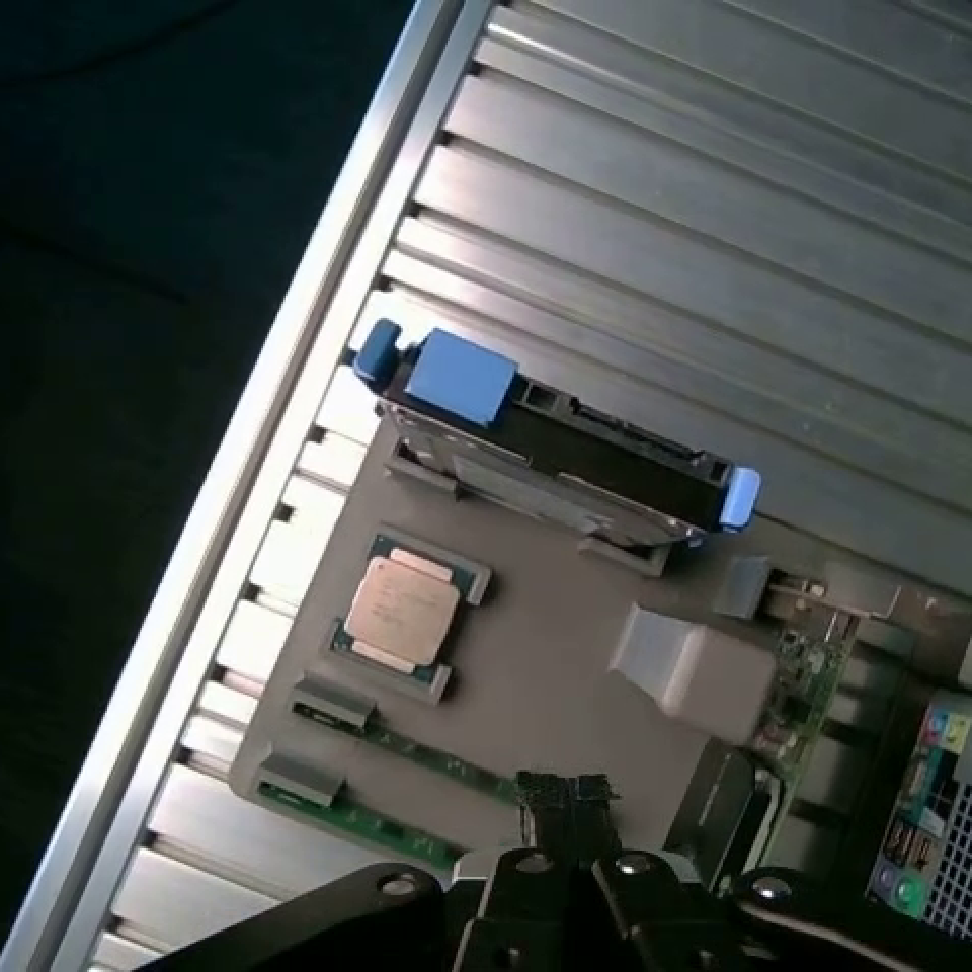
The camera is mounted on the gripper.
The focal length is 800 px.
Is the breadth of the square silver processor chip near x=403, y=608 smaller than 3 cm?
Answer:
Nope
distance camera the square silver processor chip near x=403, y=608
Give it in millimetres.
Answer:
Roughly 351 mm
